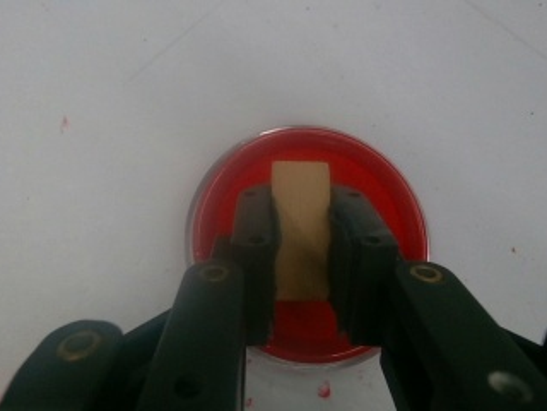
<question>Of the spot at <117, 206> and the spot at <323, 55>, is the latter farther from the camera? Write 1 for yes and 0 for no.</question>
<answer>1</answer>
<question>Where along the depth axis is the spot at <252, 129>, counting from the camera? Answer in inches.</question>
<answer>5.6</answer>
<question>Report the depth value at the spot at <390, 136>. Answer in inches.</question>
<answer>5.8</answer>
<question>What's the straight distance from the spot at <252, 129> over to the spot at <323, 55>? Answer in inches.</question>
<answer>1.8</answer>
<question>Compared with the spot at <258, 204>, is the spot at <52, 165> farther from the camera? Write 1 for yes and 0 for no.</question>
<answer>1</answer>
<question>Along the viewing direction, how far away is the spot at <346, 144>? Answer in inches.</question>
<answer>5.0</answer>
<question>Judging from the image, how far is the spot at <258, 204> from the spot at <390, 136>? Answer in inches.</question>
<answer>3.1</answer>
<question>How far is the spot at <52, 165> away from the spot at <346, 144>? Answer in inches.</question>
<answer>4.1</answer>
